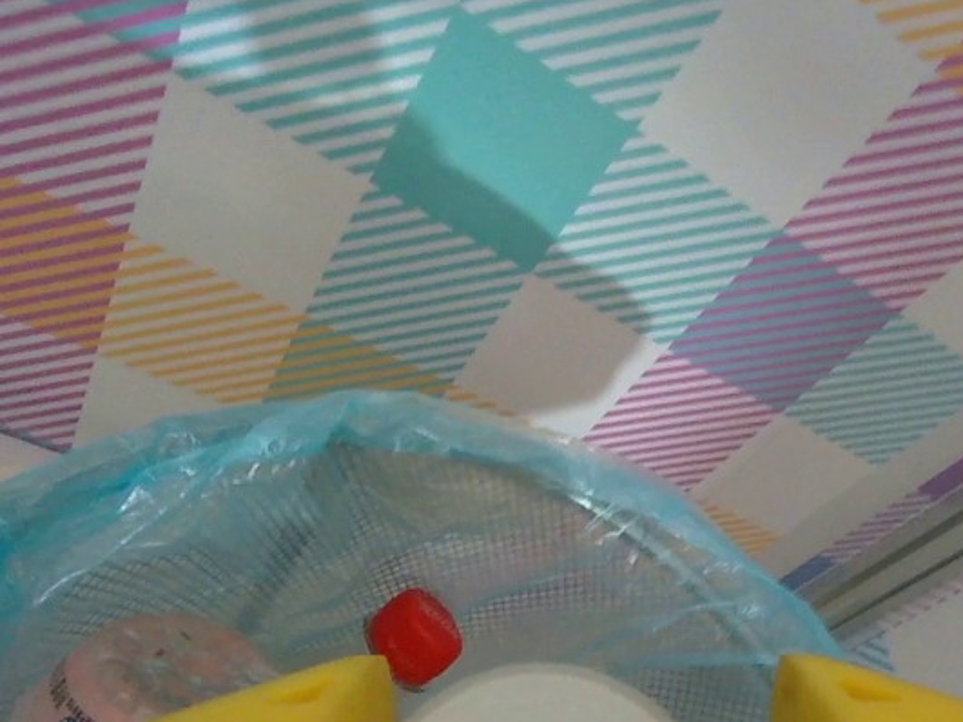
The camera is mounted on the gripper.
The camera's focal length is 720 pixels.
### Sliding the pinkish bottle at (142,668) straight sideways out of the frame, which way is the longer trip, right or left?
Right.

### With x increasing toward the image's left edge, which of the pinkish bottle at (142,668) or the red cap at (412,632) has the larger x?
The pinkish bottle.

